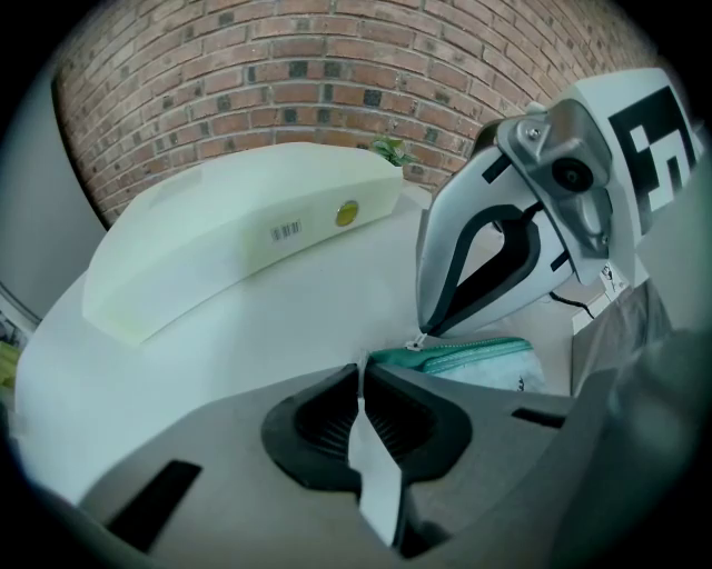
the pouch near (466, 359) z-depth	10 centimeters
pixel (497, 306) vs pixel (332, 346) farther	pixel (332, 346)
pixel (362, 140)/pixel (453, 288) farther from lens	pixel (362, 140)
